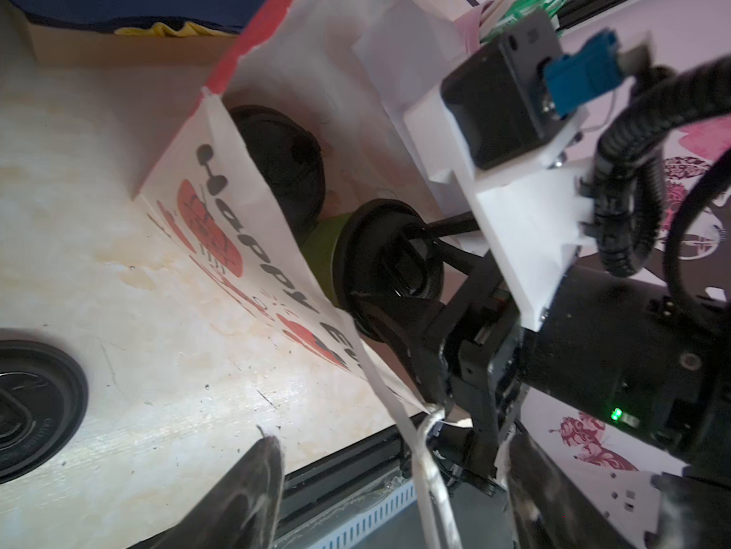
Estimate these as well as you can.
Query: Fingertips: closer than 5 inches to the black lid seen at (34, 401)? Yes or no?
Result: No.
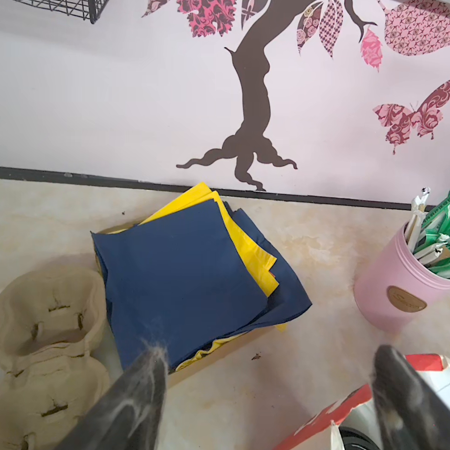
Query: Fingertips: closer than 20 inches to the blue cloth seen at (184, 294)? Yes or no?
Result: Yes.
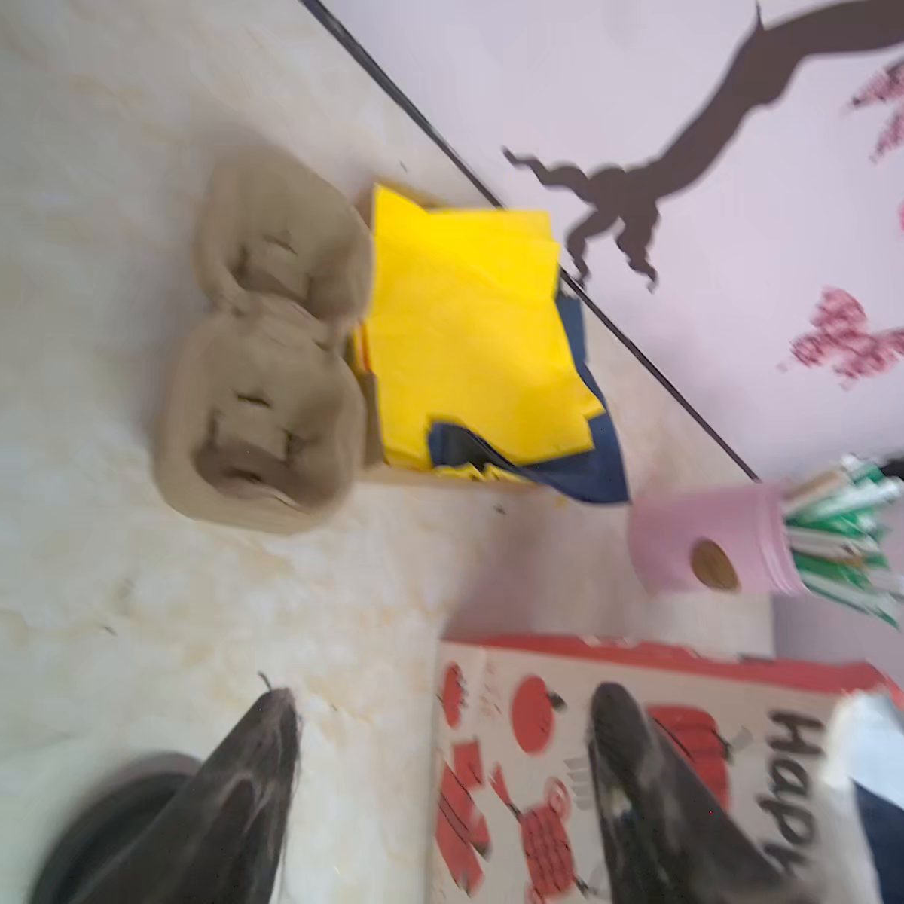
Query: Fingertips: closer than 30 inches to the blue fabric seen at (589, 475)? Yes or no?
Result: Yes.
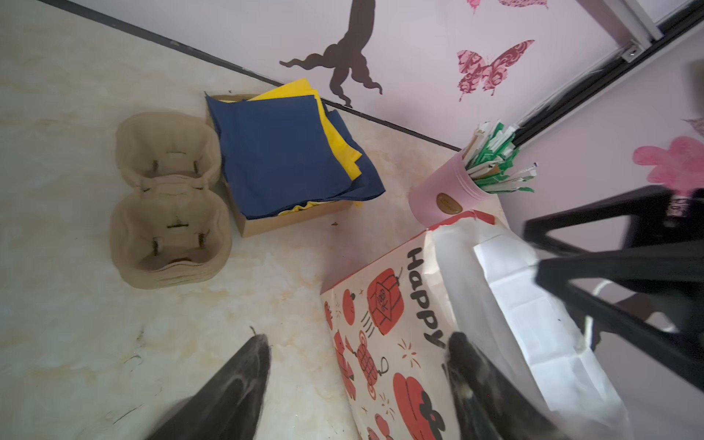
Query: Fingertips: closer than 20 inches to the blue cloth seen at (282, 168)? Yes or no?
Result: Yes.
